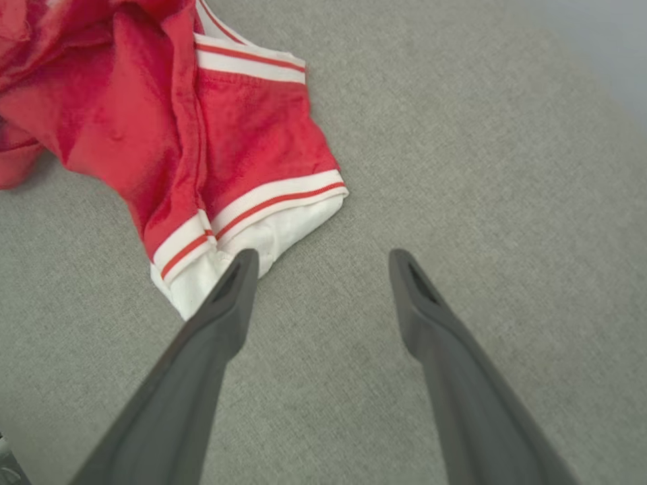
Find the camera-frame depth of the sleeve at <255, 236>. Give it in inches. Around 7.3 inches
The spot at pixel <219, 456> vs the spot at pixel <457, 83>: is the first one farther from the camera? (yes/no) No
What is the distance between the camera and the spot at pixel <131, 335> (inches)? Around 7.9 inches
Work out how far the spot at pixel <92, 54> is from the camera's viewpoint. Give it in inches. Around 7.5 inches
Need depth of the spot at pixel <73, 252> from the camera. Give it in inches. Around 8.2 inches
